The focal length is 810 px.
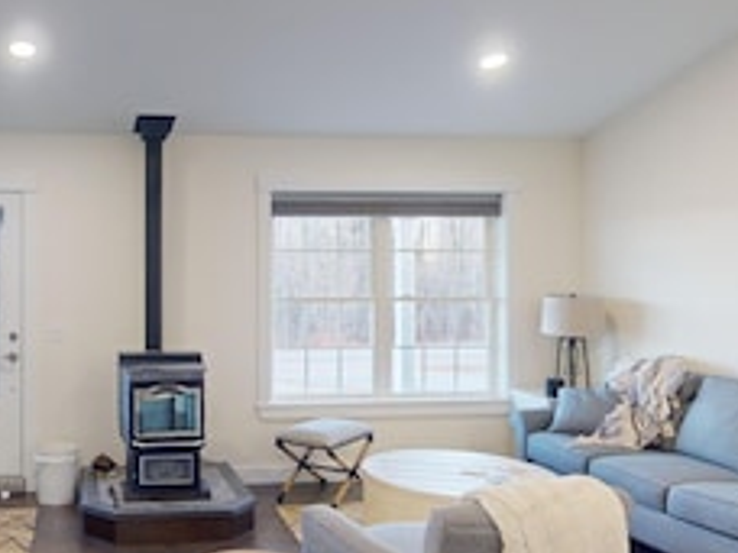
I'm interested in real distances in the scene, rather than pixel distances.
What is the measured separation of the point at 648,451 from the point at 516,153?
2.35 metres

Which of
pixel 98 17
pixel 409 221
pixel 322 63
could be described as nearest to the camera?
pixel 98 17

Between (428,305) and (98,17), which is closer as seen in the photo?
(98,17)

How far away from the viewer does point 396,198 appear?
618cm

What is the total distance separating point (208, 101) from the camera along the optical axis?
5.11 m

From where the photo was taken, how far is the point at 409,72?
5.15 m

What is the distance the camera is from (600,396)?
18.3ft

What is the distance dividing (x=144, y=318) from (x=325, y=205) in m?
1.55

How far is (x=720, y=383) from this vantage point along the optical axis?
5192 millimetres

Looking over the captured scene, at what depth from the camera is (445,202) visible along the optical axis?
632cm

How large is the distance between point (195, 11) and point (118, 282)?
2019 millimetres

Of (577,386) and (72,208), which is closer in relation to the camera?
(72,208)

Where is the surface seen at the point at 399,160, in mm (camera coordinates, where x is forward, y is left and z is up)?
(6142, -133, 819)

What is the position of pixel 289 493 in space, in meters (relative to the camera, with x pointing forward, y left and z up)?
(5.38, 0.56, -1.46)

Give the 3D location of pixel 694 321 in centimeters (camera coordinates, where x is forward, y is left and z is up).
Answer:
(565, -184, -31)

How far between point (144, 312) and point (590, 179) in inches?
133

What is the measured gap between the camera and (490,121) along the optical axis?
19.9 feet

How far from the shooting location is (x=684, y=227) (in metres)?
5.74

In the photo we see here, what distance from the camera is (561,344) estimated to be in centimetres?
650

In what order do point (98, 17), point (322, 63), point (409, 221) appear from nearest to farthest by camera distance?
point (98, 17) → point (322, 63) → point (409, 221)

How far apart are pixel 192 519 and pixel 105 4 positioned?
2.78 metres

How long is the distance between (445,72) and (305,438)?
2359 mm

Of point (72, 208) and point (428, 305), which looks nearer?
point (72, 208)
